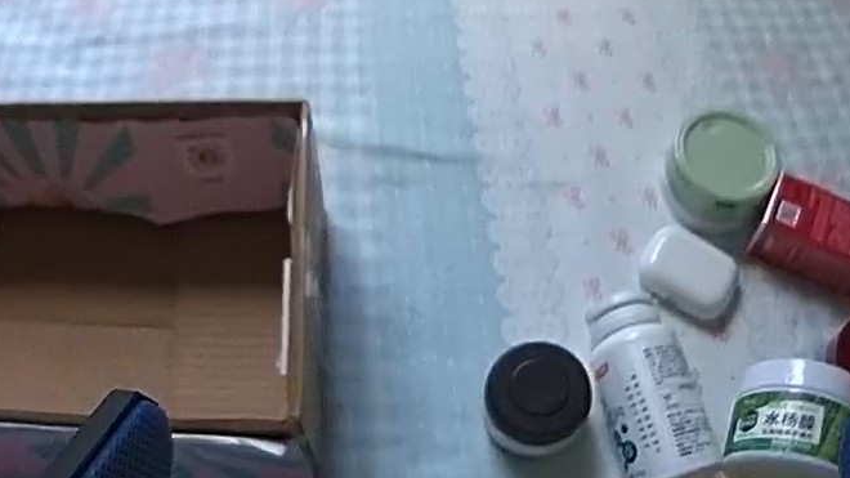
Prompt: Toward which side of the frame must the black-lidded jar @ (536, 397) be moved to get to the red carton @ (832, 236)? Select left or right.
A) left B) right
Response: B) right

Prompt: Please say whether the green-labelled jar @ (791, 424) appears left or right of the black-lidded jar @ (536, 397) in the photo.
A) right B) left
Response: A) right

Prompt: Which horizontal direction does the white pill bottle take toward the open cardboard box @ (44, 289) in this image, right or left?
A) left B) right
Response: A) left

